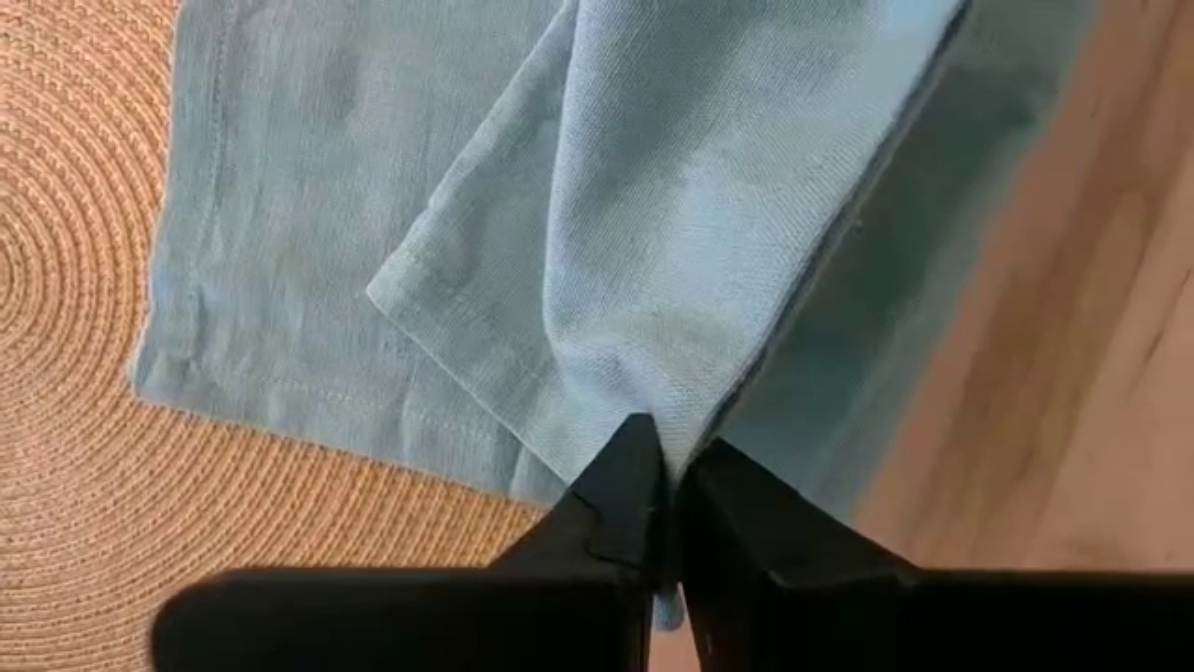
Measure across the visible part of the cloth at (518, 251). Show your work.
Physical size ≈ 21.5 cm
Edge pixels: (155, 251), (971, 251)
Size in pixels = 971 - 155 = 816 px
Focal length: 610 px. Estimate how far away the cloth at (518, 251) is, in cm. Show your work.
Depth = focal length * physical size / size in pixels = 610 * 21.5 / 816 = 16.1 cm
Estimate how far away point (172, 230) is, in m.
0.164
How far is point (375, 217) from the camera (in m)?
0.160
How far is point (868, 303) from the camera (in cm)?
15.1
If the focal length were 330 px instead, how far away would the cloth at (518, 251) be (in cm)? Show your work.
Depth = focal length * physical size / size in pixels = 330 * 21.5 / 816 = 8.7 cm
